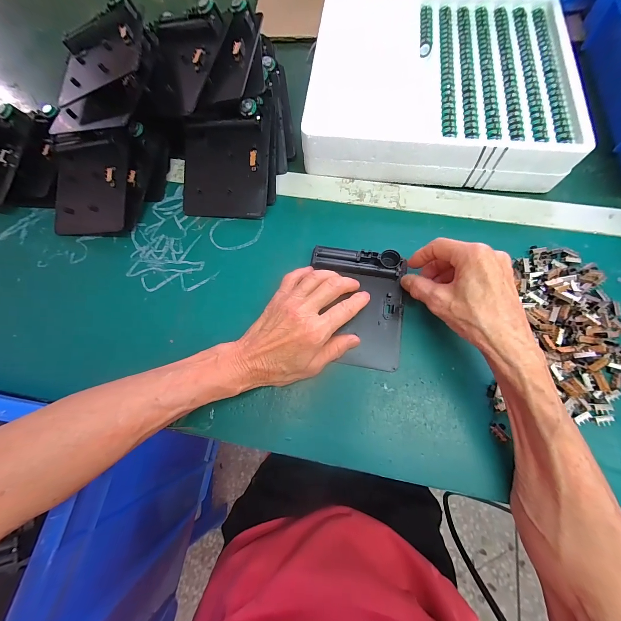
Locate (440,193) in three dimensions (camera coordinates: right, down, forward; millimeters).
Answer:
(166, -149, 340)

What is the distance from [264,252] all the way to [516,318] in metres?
0.258

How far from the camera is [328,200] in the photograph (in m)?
0.347

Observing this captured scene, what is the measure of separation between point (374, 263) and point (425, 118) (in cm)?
19.2

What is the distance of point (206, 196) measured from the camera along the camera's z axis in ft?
1.114

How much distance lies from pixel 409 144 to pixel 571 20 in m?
0.448

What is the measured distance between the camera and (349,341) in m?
0.269

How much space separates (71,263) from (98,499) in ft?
0.893

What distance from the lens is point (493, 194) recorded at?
1.129ft

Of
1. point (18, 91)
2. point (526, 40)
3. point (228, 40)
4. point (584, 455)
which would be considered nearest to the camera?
point (584, 455)

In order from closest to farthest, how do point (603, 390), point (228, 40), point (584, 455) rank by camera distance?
point (584, 455)
point (603, 390)
point (228, 40)

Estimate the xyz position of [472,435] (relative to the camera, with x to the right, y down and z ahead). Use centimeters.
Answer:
(15.4, 11.9, 25.3)

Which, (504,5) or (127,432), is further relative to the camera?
(504,5)

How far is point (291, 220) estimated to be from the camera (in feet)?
1.096

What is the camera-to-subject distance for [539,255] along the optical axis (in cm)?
29.7

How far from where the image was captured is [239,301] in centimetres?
31.2

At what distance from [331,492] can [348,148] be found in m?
0.442

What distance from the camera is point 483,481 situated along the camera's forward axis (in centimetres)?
24.2

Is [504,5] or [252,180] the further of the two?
[504,5]

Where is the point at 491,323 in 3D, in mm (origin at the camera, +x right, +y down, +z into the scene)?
(137, 10, 201)

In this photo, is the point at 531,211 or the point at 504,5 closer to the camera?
the point at 531,211

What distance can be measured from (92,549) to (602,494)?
419mm

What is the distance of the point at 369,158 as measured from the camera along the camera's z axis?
0.325m
